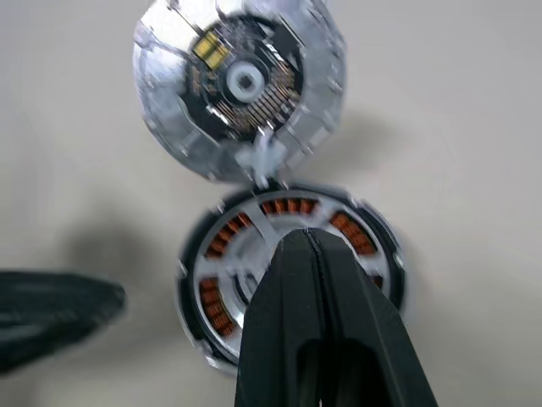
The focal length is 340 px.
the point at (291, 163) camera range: 0.162 metres.
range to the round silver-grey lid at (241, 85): 0.146 metres.
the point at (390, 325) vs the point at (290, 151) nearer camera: The point at (390, 325).
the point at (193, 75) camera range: 0.141 metres.
